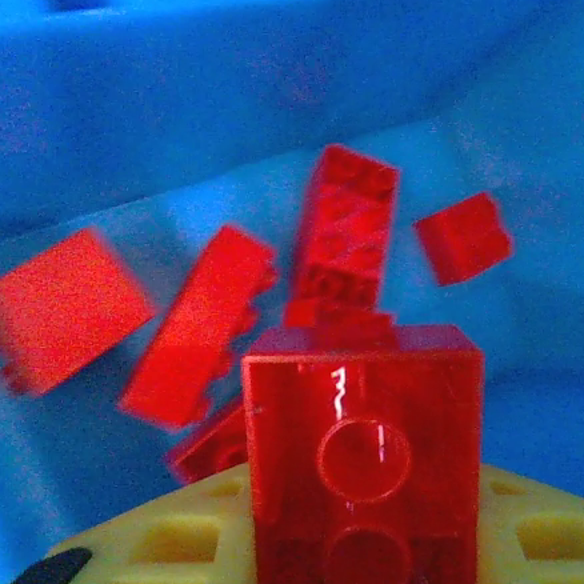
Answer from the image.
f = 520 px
If the photo were cut along a vertical line running between the red lego near (364, 439) and the loose red legos, which piece would hold the loose red legos, the right or left one?
Answer:
Left
Is `depth(the red lego near (364, 439)) - depth(the loose red legos)` negative or positive?
Answer:
Negative
If the loose red legos tows the red lego near (364, 439) behind it, which way is the pair heading in the image, left or right?
Answer:
Left
Which direction should the red lego near (364, 439) be pushed, toward the camera or away from the camera, so it ends up the same distance from the lens as the loose red legos?
Answer:
Away from the camera
